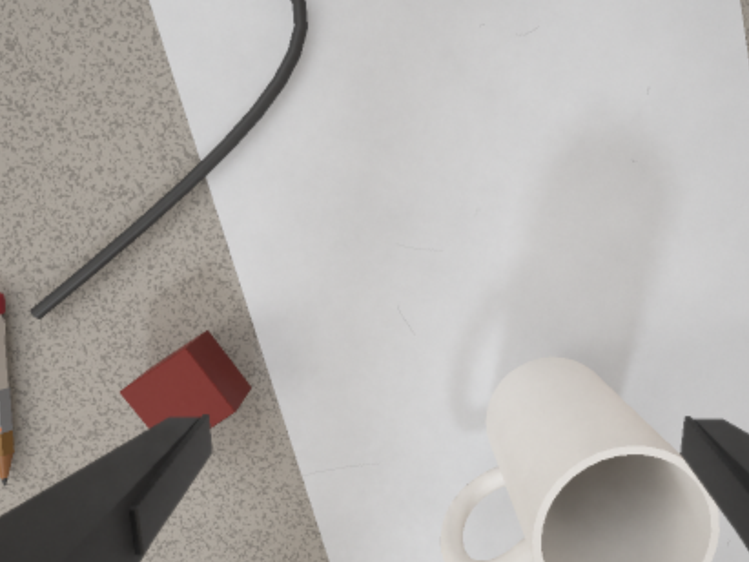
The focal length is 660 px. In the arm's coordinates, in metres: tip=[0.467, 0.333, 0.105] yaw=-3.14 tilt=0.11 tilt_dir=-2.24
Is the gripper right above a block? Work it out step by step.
Block: at (188, 385)
Going straight down, the gripper lands at: (414, 284)
Offset right in the image ≈ -0.100 m
Offset up in the image ≈ -0.040 m
Image right, in the arm's axes = (cos(yaw), sin(yaw)) = (cos(-3.14), sin(-3.14)) = (-1.000, -0.002)
Image up, in the arm's axes = (-sin(yaw), cos(yaw)) = (0.002, -1.000)
Move = offset right * image right + offset up * image up = -0.100 * (-1.000, -0.002) + (-0.040) * (0.002, -1.000) = (0.100, 0.040) m
New position = tip + move = (0.467, 0.333) + (0.100, 0.040) = (0.567, 0.373) m
Length of the move = sqrt(0.100^2 + 0.040^2) = 0.108 m
Lined up (within 0.02 m)? 0.108 >= 0.02, so no
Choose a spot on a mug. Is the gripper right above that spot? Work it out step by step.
Mug: at (604, 515)
Going straight down, the gripper lands at: (414, 284)
Offset right in the image ≈ 0.085 m
Offset up in the image ≈ -0.097 m
Image right, in the arm's axes = (cos(yaw), sin(yaw)) = (cos(-3.14), sin(-3.14)) = (-1.000, -0.002)
Image up, in the arm's axes = (-sin(yaw), cos(yaw)) = (0.002, -1.000)
Move = offset right * image right + offset up * image up = 0.085 * (-1.000, -0.002) + (-0.097) * (0.002, -1.000) = (-0.085, 0.097) m
New position = tip + move = (0.467, 0.333) + (-0.085, 0.097) = (0.382, 0.430) m
Length of the move = sqrt((-0.085)^2 + 0.097^2) = 0.129 m
Lined up (within 0.02 m)? 0.129 >= 0.02, so no
